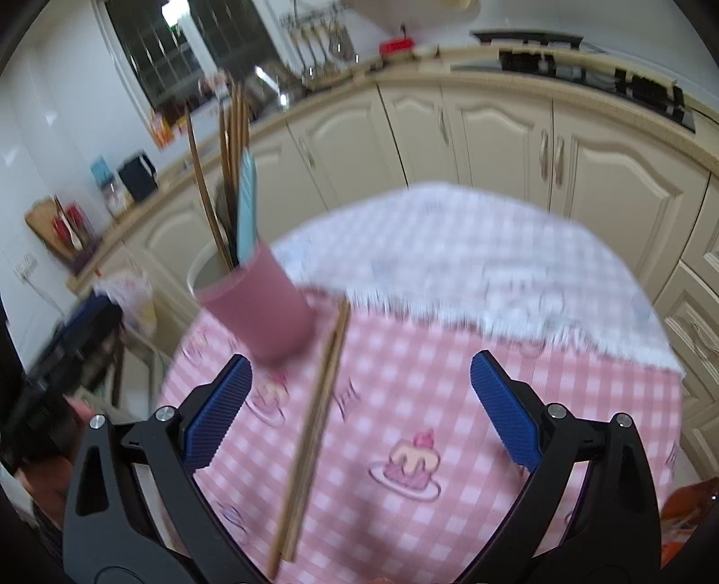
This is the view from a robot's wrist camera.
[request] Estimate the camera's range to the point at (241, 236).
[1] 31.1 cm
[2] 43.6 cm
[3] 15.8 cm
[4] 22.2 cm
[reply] 4
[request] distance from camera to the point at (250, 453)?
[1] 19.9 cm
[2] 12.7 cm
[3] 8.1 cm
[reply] 1
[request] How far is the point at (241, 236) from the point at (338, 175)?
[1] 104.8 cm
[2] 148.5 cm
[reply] 1
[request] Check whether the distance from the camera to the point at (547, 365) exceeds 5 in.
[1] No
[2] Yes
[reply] 2
